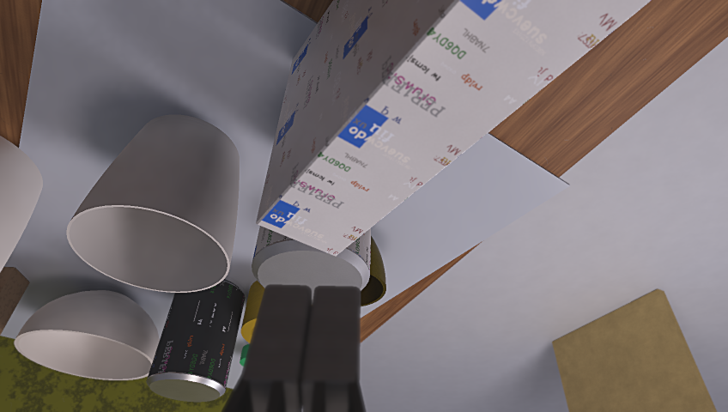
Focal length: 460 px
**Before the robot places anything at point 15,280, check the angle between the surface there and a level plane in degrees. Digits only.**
90

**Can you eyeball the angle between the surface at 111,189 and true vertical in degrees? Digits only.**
4

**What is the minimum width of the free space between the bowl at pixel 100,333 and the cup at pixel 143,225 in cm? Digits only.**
17.5

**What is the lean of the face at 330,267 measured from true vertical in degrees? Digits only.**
90

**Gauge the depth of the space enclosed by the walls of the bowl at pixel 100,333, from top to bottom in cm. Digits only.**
6.4

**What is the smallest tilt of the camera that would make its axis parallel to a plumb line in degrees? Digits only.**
50

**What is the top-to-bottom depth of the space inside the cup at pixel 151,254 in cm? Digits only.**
9.1

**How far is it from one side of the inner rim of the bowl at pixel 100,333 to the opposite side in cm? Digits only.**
13.2

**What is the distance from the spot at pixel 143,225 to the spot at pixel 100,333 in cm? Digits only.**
18.2

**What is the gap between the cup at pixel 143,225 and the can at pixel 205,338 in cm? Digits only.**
13.1

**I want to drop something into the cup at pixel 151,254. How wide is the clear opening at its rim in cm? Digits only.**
9.5

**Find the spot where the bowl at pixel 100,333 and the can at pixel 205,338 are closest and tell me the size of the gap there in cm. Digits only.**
2.3

